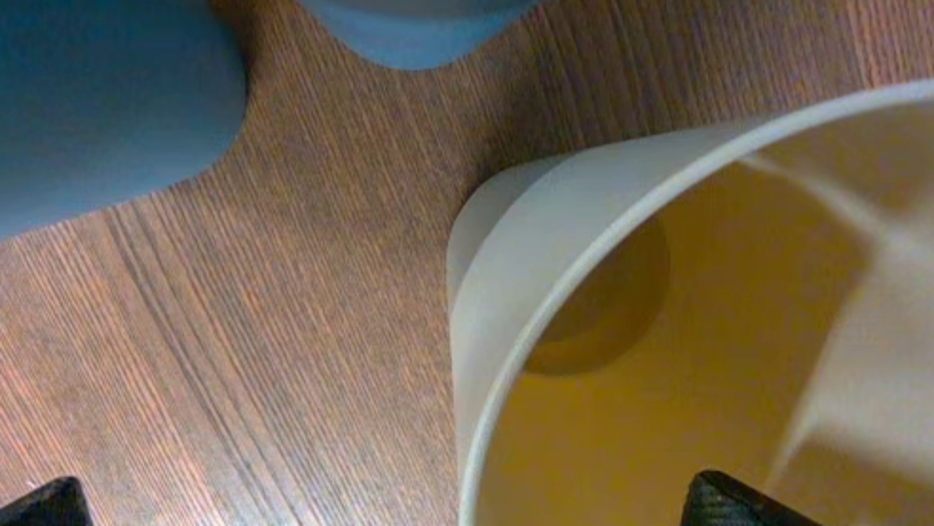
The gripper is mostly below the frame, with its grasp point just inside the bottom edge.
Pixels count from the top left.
What offset, measured in the gripper's frame, separates the fingertips from the blue cup seen at x=16, y=76? -> 4.7 centimetres left, 6.3 centimetres up and 1.0 centimetres forward, gripper frame.
